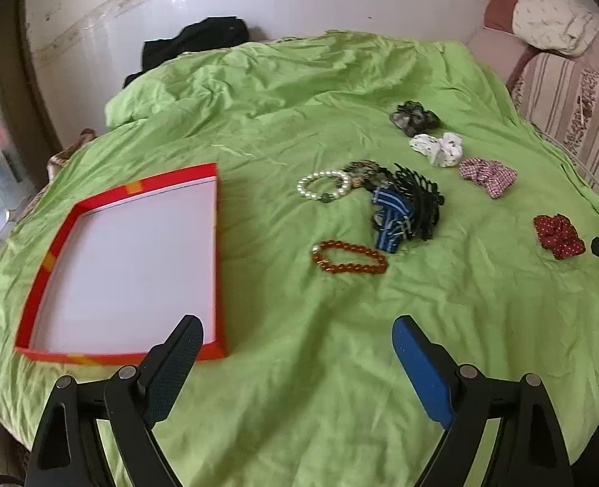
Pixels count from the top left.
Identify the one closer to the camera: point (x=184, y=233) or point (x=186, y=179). point (x=184, y=233)
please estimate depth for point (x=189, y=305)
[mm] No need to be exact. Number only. 213
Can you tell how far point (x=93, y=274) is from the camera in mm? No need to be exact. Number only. 235
